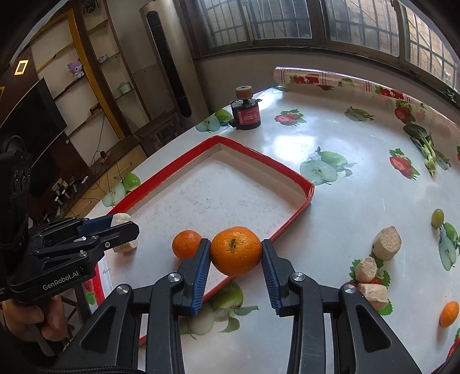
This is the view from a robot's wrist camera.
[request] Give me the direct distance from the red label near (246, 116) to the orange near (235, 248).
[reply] Approximately 12.0 inches.
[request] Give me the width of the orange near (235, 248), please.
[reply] Approximately 1.3 inches.
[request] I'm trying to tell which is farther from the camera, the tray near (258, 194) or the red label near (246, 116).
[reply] The red label.
